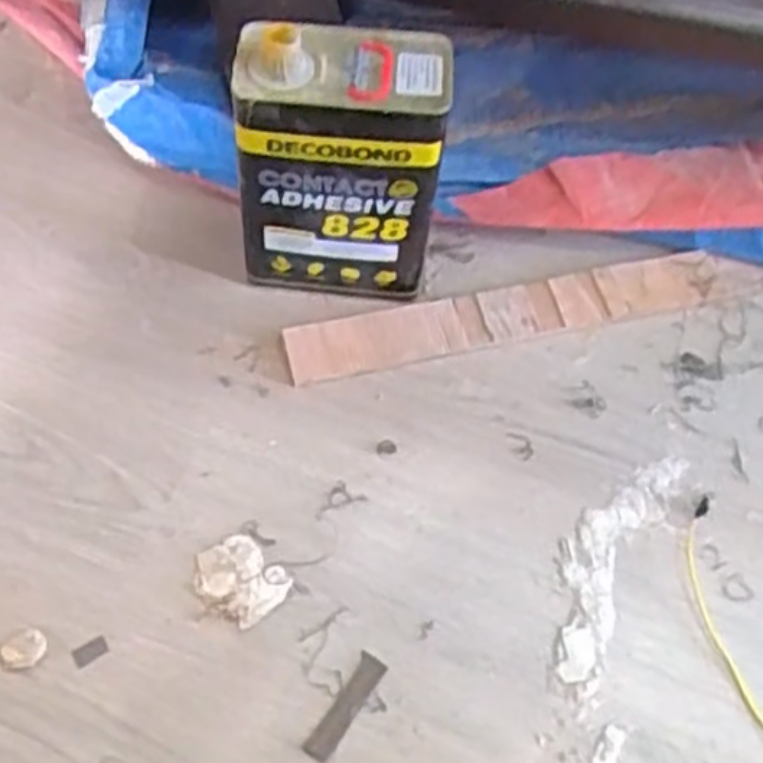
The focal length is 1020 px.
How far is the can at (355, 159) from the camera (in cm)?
88.1
